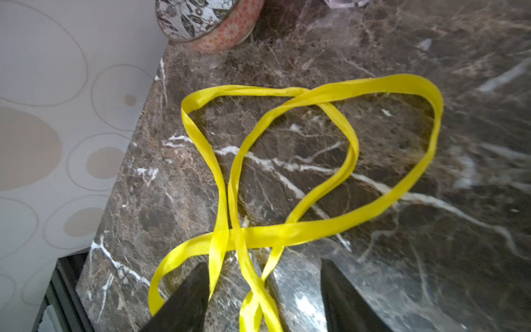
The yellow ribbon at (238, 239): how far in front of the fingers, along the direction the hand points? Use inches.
2.1 inches
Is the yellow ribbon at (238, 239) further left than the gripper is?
yep
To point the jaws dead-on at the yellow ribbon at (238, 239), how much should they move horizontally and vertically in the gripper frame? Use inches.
0.9 inches left / 1.4 inches down
